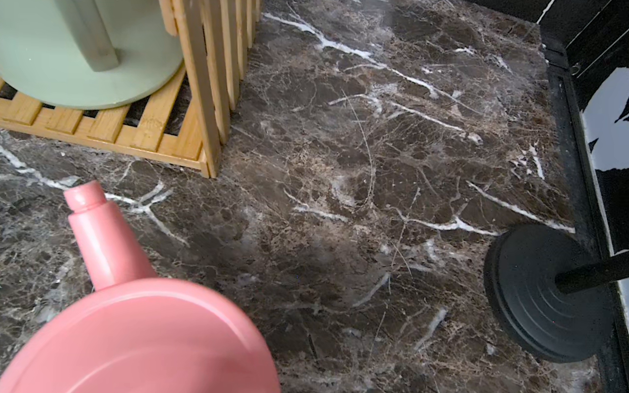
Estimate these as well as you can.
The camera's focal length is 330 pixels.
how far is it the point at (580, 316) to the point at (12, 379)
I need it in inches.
14.2in
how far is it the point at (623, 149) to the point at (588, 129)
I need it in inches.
2.7in
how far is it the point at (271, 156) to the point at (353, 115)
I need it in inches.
3.9in
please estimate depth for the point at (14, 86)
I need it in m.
0.249m
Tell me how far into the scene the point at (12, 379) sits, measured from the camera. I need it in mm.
105mm
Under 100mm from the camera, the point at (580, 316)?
no
